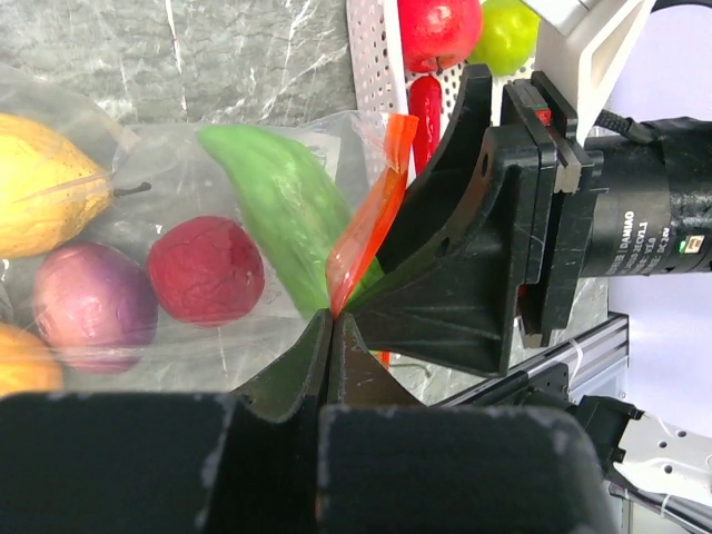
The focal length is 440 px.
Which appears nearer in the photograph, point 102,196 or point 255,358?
point 102,196

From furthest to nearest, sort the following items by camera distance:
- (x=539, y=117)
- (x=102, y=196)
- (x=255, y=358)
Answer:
(x=255, y=358) > (x=102, y=196) > (x=539, y=117)

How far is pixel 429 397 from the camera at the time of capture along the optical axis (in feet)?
1.556

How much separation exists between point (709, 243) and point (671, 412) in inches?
27.65

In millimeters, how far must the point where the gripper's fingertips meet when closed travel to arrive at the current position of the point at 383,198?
50

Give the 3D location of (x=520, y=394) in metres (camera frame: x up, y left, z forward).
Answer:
(-0.156, -0.208, 0.545)

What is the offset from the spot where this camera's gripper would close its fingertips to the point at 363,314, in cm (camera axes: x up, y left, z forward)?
(-0.1, -1.0, 3.9)

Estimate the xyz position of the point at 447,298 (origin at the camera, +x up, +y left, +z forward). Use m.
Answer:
(-0.011, -0.037, 0.171)

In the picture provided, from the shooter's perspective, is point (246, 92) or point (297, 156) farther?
point (246, 92)

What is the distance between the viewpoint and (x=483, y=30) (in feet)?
1.306

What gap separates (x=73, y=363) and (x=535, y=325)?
0.794 ft

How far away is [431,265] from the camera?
15.8 cm

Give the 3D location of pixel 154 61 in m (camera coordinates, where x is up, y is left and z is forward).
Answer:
(0.140, 0.134, 0.289)

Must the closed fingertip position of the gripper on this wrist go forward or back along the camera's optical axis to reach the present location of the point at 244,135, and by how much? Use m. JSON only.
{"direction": "forward", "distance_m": 0.030}

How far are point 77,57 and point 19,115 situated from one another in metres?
0.049

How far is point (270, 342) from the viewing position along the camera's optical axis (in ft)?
1.183

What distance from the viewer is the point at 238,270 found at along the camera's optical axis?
25.6 centimetres

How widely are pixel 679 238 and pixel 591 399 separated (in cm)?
41.2

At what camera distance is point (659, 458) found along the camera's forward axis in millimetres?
399

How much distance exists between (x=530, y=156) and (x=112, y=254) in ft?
0.751

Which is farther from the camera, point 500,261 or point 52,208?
point 52,208

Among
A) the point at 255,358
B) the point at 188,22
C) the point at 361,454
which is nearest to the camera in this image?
the point at 361,454

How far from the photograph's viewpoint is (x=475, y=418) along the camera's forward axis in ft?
0.106

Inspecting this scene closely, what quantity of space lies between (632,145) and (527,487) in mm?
166

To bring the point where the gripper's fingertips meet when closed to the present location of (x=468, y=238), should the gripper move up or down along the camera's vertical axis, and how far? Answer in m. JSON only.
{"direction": "up", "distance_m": 0.028}

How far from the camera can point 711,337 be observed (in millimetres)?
622

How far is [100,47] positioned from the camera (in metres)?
0.272
